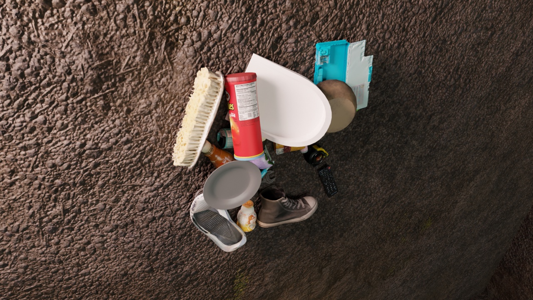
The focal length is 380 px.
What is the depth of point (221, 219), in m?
1.16
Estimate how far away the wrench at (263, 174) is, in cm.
119.5
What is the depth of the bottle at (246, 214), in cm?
124.6
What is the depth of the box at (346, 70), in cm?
112.2
